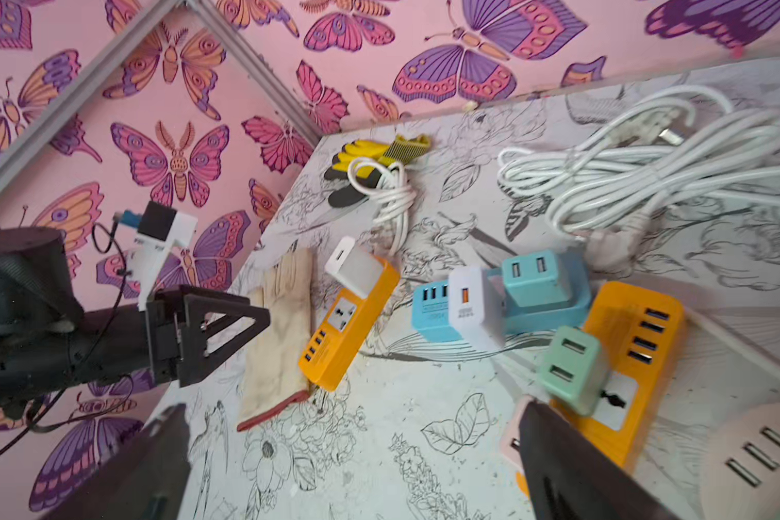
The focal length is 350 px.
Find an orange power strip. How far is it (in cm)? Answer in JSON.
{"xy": [337, 340], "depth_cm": 40.9}
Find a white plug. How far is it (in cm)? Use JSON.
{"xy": [474, 297], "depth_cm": 27.6}
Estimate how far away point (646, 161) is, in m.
0.30
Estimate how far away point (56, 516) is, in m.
0.06
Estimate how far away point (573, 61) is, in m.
0.44
